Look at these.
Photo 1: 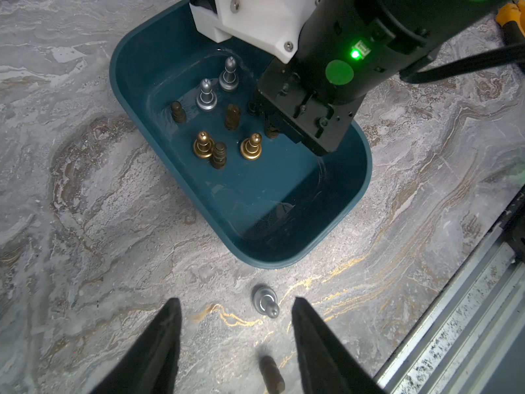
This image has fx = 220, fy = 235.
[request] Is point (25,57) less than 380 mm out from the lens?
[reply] yes
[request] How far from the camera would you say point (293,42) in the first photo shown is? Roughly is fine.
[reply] 136 mm
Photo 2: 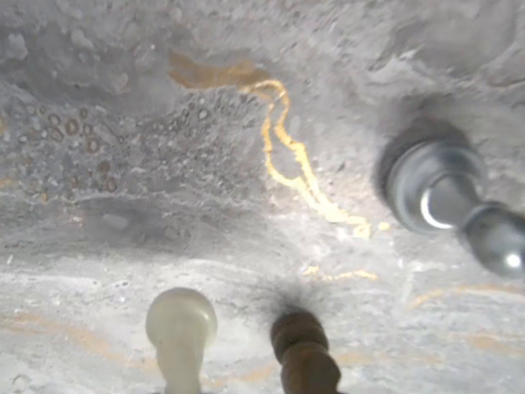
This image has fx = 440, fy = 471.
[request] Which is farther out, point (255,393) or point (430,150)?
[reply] point (255,393)
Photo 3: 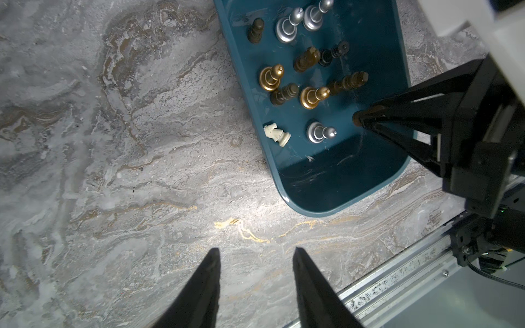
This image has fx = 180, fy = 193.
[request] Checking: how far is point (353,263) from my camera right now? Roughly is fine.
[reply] 270 mm
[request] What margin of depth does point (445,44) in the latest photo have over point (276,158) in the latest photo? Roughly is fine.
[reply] 51 mm
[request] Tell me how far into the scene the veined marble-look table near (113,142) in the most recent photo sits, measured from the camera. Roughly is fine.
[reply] 181 mm
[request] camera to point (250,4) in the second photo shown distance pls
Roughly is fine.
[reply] 107 mm
